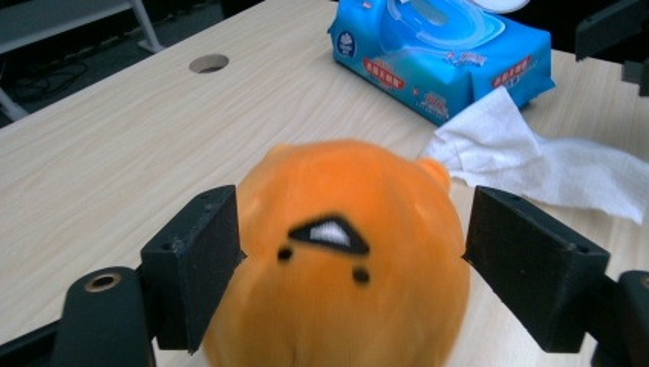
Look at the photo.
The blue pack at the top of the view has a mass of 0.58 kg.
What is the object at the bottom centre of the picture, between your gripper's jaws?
An orange plush toy
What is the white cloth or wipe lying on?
The light wooden table
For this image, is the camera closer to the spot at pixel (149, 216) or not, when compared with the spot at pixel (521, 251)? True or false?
false
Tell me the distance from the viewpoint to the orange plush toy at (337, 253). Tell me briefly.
Along the camera's viewing axis, the orange plush toy at (337, 253) is 11 cm out.
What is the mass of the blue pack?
0.58 kg
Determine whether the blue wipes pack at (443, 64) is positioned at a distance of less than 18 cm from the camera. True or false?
false
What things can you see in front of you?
I can see an orange plush toy, a blue pack of wipes, a white cloth or wipe and a light wooden table with a round hole in it.
